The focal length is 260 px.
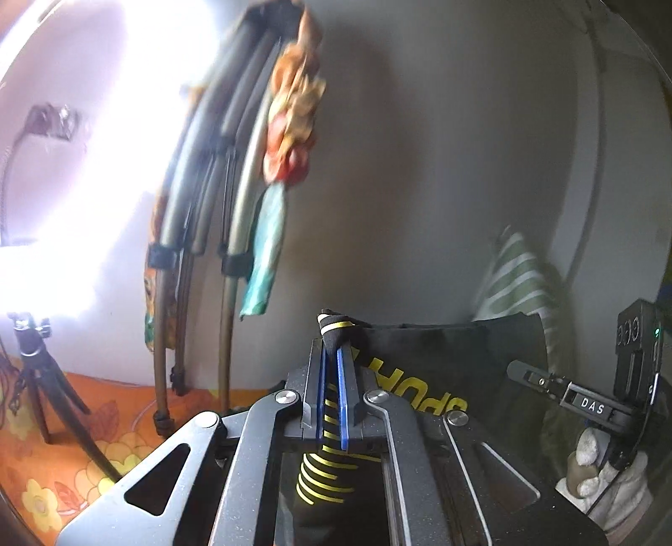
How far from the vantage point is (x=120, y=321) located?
24.1 cm

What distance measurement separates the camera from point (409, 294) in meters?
0.440

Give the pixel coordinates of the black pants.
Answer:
(441,357)

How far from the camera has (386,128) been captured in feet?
0.961

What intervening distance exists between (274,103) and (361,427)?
8.11 inches

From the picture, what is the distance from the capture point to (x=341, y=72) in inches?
9.30

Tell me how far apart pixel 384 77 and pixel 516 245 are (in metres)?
0.449

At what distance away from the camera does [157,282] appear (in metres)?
0.184

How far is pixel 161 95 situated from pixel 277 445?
0.271 m

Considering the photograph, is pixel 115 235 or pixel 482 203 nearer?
pixel 115 235

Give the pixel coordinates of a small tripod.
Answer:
[38,378]

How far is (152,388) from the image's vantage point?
0.979 ft

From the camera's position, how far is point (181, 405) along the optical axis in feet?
0.986

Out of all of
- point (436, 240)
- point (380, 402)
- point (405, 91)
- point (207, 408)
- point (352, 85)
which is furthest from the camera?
point (436, 240)

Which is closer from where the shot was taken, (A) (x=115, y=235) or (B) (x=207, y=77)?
(B) (x=207, y=77)

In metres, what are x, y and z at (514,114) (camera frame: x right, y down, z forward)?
(0.404, -0.365, 0.373)

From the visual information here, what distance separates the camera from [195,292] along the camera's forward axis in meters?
0.281

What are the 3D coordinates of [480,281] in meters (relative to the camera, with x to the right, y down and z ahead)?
(0.348, 0.005, 0.534)

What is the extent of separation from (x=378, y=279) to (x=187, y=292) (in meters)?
0.272
